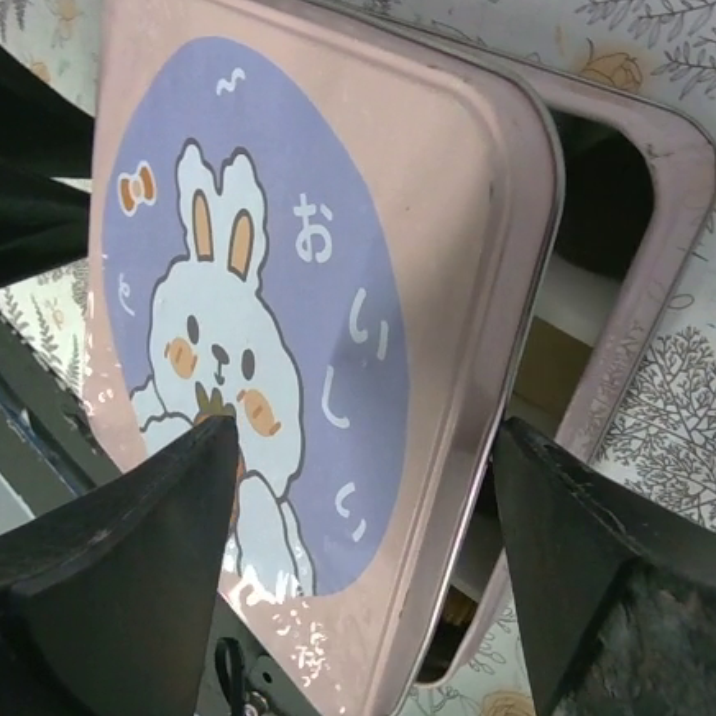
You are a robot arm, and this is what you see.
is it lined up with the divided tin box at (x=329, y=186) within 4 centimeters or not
Yes.
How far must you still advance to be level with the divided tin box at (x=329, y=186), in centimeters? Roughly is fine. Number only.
5
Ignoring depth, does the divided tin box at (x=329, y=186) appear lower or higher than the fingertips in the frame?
Higher.
